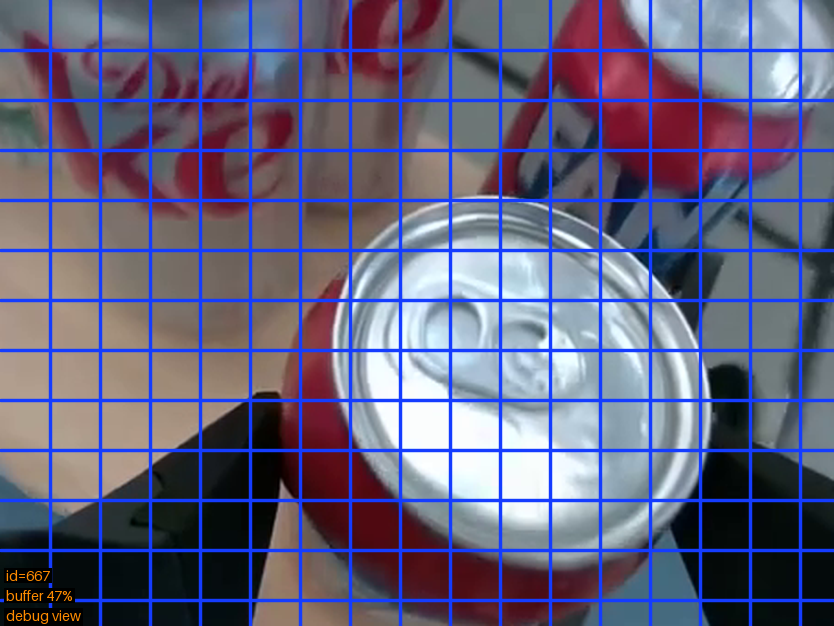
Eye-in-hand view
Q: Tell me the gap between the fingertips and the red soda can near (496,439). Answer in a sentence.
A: The gap from the gripper tips to the red soda can near (496,439) is around 1.3 inches.
